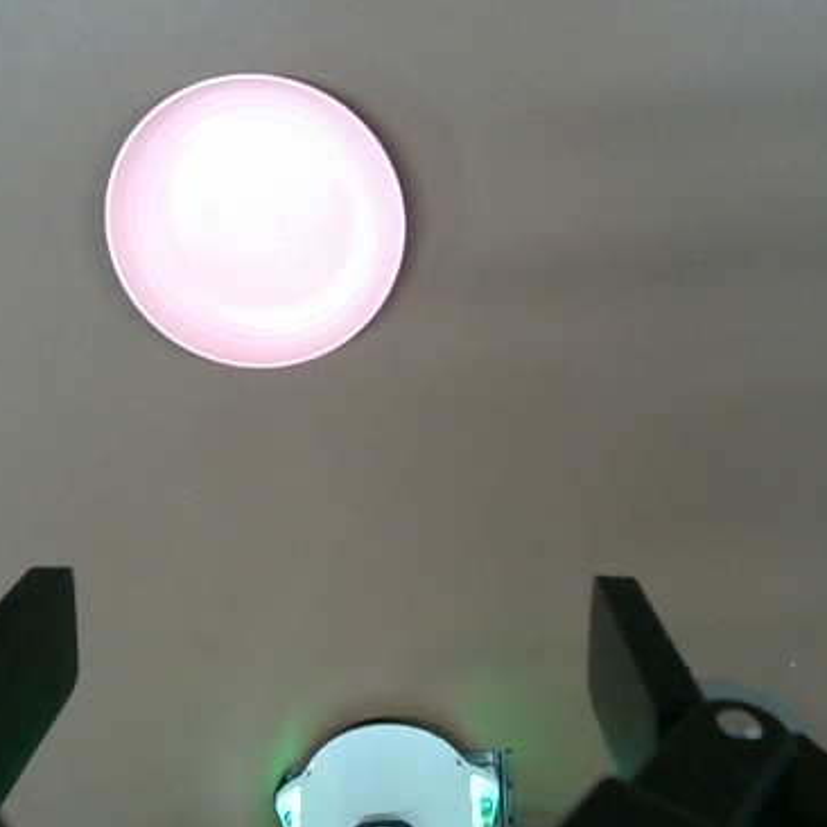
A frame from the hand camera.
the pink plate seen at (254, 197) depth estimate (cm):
59.2
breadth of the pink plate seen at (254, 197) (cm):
19.6
